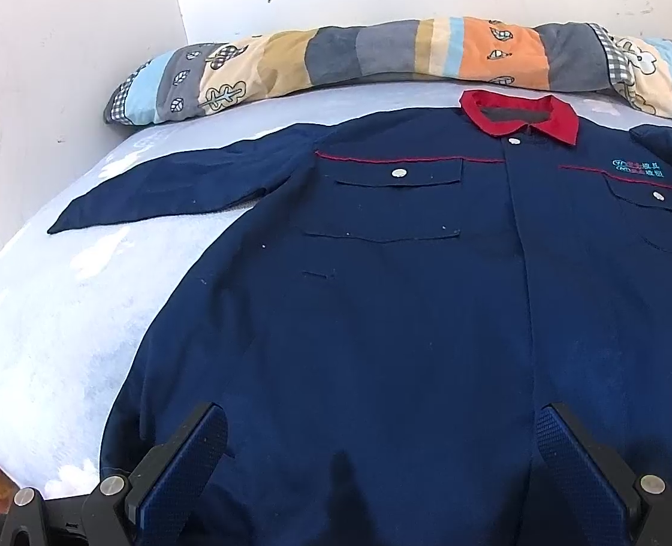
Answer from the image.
Along the camera's viewing axis, the surface at (469, 364) is 18.4 cm out.
Measured from the camera, the farther of the surface at (246, 232) and the surface at (503, 366) is the surface at (246, 232).
The direct distance between the surface at (472, 245) and the surface at (469, 364) works out to 10.5 cm.
Measured point to point, the surface at (428, 167) and the surface at (283, 512) are 33.0 cm apart.
The distance from the camera to the surface at (428, 167) is 36.0 cm.
The surface at (246, 232) and the surface at (503, 366) sit about 22.1 cm from each other.
